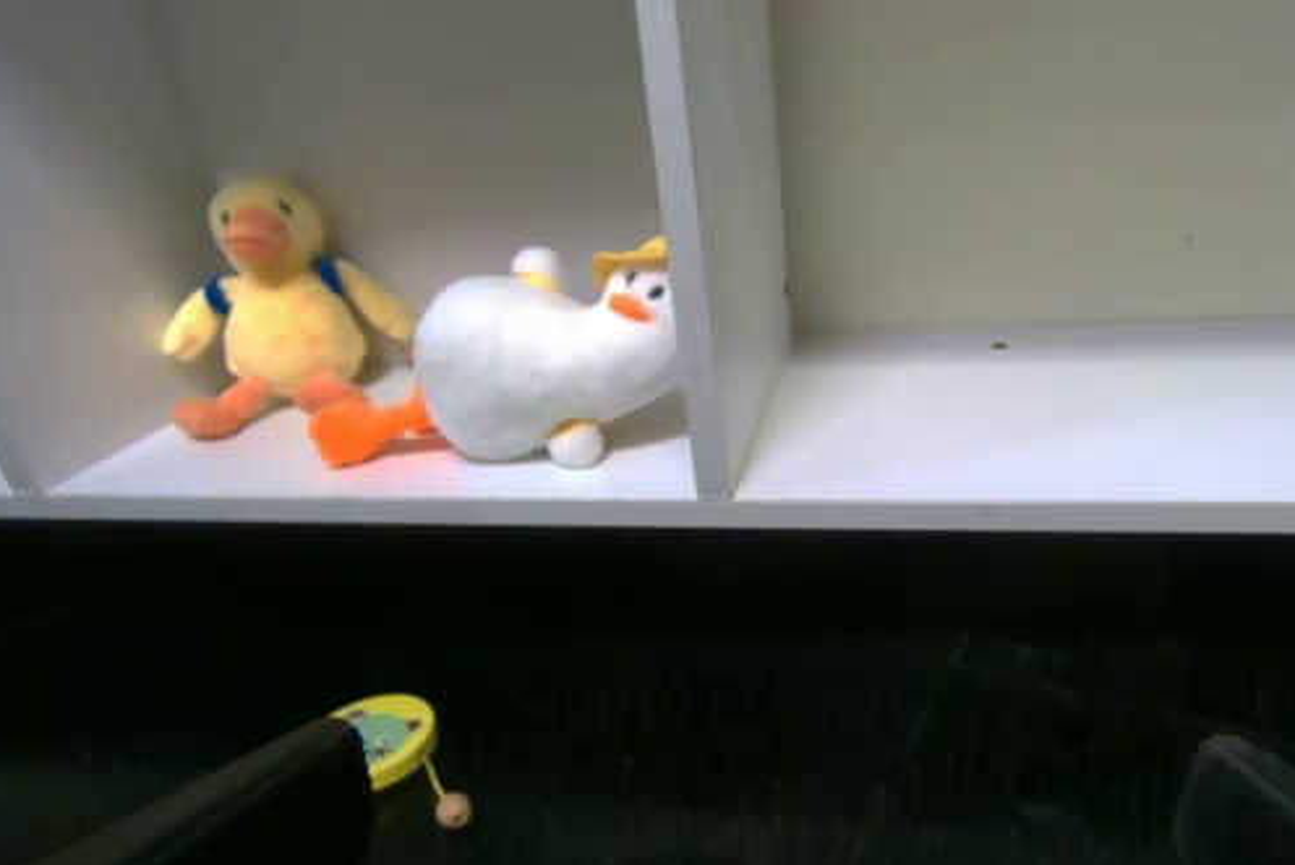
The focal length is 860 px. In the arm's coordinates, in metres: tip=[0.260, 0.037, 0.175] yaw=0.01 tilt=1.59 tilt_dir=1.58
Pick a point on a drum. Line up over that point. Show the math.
Drum: pixel (392, 740)
Where the gripper would land: below the picture
Error right in the picture ≈ -0.166 m
Error up in the picture ≈ 0.169 m
Picture right, in the arm's axes = (cos(yaw), sin(yaw)) = (cos(0.01), sin(0.01)) = (1.000, 0.010)
Picture up, in the arm's axes = (-sin(yaw), cos(yaw)) = (-0.010, 1.000)
Move = error right × picture right + error up × picture up = -0.166 × (1.000, 0.010) + 0.169 × (-0.010, 1.000) = (-0.168, 0.167) m
New position = tip + move = (0.260, 0.037) + (-0.168, 0.167) = (0.092, 0.204) m
Length of the move = √((-0.168)² + 0.167²) = 0.237 m
Lined up before moving (within 0.02 m)? 0.237 ≥ 0.02, so no
